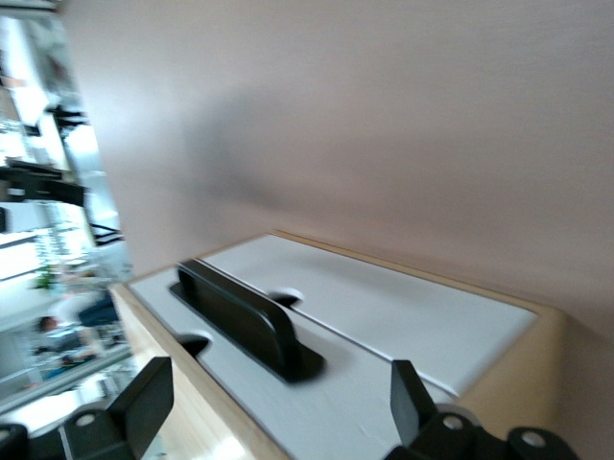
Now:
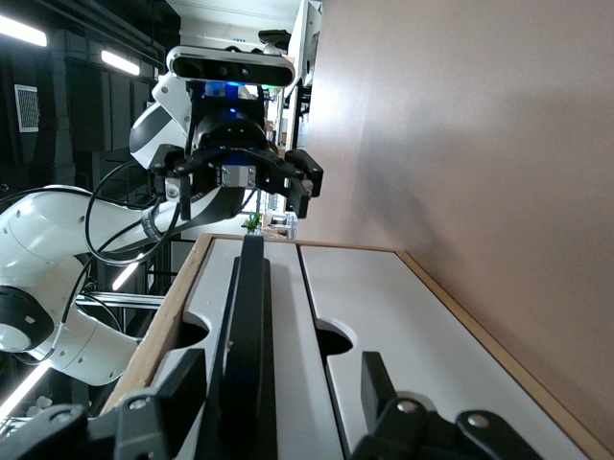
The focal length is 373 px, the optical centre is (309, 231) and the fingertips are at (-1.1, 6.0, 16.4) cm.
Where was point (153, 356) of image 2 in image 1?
[193, 363]
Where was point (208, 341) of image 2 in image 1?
[217, 342]
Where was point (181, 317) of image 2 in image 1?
[175, 341]
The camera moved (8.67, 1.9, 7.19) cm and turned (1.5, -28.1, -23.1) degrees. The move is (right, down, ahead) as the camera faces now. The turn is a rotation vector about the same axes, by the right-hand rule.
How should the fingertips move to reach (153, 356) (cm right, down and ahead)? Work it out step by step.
In image 1: (193, 363)
Lens distortion: small
With the camera's turn undone = (193, 363) rotated by (-1.5, 28.1, 23.1) degrees = (333, 348)
Parallax in x = 333 - 153 = 180 px
Pixels from centre = 333 - 309 = 24 px
Depth = (focal length * move right - pixels from centre * move ahead) / parallax = (373 * 8.67 - 24 * 7.19) / 180 = (3233.91 - 172.56) / 180 = 3061.35 / 180 = 17.0 cm
Right of the camera = (x - centre x) * depth / focal length = (153 - 309) * 17.0 / 373 = -7.1 cm
Down from the camera = (y - centre y) * depth / focal length = (356 - 231) * 17.0 / 373 = 5.7 cm
Offset = (right, down, depth) - fingertips = (-7.1, 5.7, 17.0) - (-1.1, 6.0, 16.4) = (-6.0, -0.3, 0.6) cm
If I closed now, would that point be between the fingertips? no
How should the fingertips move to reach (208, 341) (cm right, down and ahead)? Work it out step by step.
In image 1: (217, 342)
Lens distortion: small
With the camera's turn undone = (217, 342) rotated by (-1.5, 28.1, 23.1) degrees = (360, 342)
Parallax in x = 360 - 208 = 152 px
Pixels from centre = 360 - 309 = 51 px
Depth = (focal length * move right - pixels from centre * move ahead) / parallax = (373 * 8.67 - 51 * 7.19) / 152 = (3233.91 - 366.69) / 152 = 2867.22 / 152 = 18.9 cm
Right of the camera = (x - centre x) * depth / focal length = (208 - 309) * 18.9 / 373 = -5.1 cm
Down from the camera = (y - centre y) * depth / focal length = (341 - 231) * 18.9 / 373 = 5.6 cm
Offset = (right, down, depth) - fingertips = (-5.1, 5.6, 18.9) - (-1.1, 6.0, 16.4) = (-4.0, -0.4, 2.5) cm
If I closed now, would that point be between the fingertips? no
